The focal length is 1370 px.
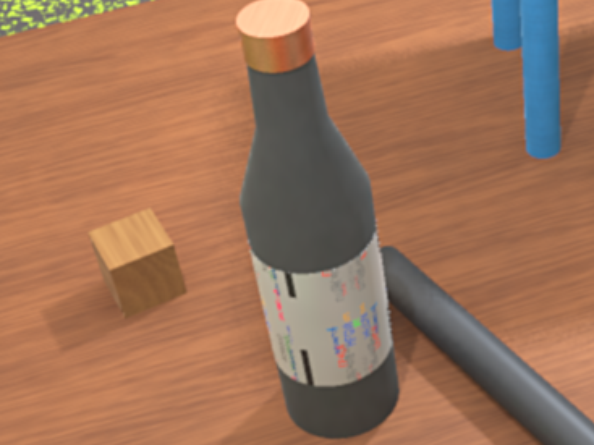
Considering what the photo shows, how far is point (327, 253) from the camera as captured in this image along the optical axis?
0.612m

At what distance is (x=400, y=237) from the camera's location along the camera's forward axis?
80.3cm

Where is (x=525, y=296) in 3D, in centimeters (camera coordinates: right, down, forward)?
(12.6, 4.1, 75.0)

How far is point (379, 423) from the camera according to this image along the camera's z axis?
69.5cm

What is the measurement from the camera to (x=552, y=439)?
0.648m

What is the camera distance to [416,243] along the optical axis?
0.797 m

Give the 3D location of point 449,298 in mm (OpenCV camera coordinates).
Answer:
(81, 40, 725)

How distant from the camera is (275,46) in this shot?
55.9cm

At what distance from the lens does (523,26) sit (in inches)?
30.90

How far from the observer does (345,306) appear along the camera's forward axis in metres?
0.636

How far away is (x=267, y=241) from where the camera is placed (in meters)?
0.614
